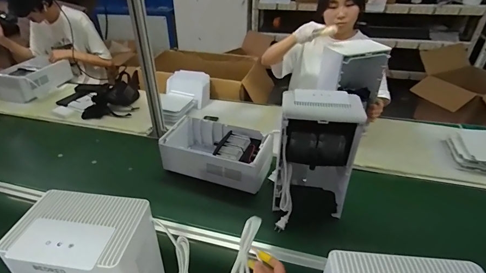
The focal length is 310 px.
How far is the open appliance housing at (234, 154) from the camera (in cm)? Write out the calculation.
Edge pixels: (159, 138), (270, 169)
True size: about 40.1 cm
Size in the image = sqrt((270 - 159)^2 + (169 - 138)^2) = 115 px
Depth = focal length * true size / size in the image = 310 * 40.1 / 115 = 108.1 cm
